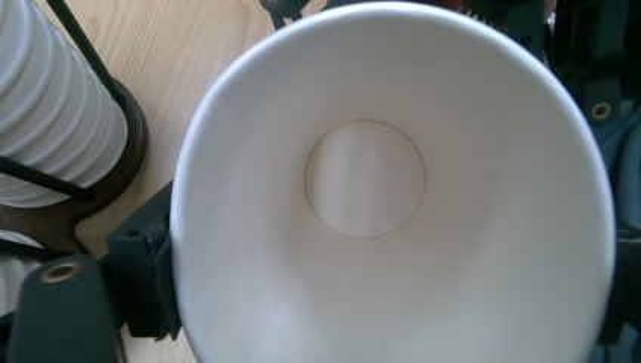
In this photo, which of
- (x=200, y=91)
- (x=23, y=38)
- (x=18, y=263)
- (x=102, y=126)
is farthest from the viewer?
(x=200, y=91)

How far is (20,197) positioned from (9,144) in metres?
0.051

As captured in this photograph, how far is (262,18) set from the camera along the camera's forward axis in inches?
10.22

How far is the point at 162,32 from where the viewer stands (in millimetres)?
245

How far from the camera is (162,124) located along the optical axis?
222mm

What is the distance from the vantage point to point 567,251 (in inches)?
2.45

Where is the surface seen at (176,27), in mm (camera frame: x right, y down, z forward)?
(-110, -117, 247)

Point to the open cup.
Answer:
[363,182]

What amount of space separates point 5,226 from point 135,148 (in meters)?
0.077

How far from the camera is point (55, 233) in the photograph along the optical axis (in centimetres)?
18.3

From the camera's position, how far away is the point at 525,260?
0.071 metres

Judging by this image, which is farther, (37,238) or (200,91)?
(200,91)

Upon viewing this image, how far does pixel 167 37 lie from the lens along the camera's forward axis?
0.244m

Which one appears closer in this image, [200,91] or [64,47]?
[64,47]

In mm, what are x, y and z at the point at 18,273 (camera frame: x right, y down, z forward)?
(-134, 41, 145)

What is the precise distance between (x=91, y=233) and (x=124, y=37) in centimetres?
14.5

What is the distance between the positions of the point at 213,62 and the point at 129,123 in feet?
0.245

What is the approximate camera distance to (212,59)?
9.55 inches
